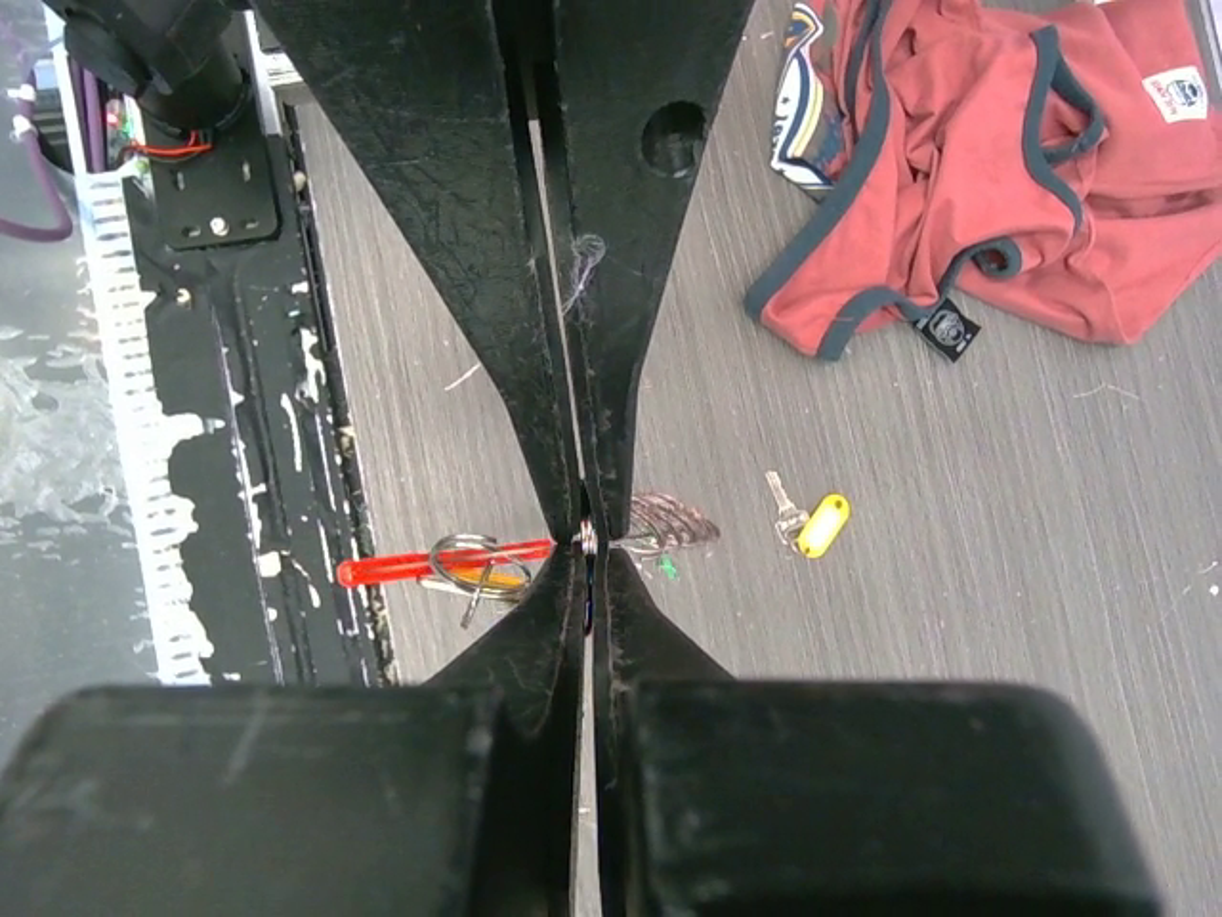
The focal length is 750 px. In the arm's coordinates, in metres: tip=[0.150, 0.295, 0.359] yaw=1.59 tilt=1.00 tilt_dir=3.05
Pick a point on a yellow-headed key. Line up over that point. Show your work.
Yellow-headed key: pixel (821, 524)
Where the gripper would land: (508, 553)
Offset right in the image ≈ 0.211 m
Offset up in the image ≈ 0.019 m
Image right, in the arm's axes = (cos(yaw), sin(yaw)) = (cos(1.59), sin(1.59)) = (-0.019, 1.000)
Image up, in the arm's axes = (-sin(yaw), cos(yaw)) = (-1.000, -0.019)
Move = offset right × image right + offset up × image up = 0.211 × (-0.019, 1.000) + 0.019 × (-1.000, -0.019) = (-0.023, 0.211) m
New position = tip + move = (0.150, 0.295) + (-0.023, 0.211) = (0.127, 0.506) m
Length of the move = √((-0.023)² + 0.211²) = 0.212 m
Already lined up (within 0.02 m)? 0.212 ≥ 0.02, so no
